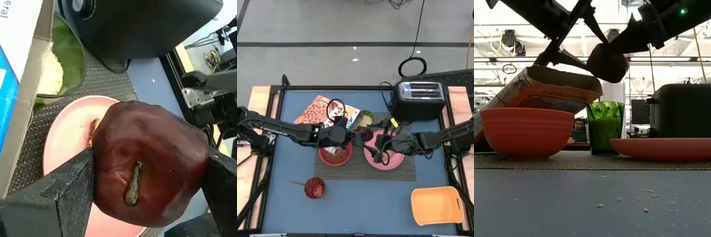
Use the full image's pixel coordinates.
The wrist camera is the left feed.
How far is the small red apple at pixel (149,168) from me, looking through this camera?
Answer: It's about 8.9 centimeters away.
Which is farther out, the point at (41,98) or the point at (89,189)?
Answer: The point at (41,98), it's more distant.
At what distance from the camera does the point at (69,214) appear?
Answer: About 7.2 centimeters from the camera.
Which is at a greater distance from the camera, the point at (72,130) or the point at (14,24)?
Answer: The point at (72,130) is the more distant one.
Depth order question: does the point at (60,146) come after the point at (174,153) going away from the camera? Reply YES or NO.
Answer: YES
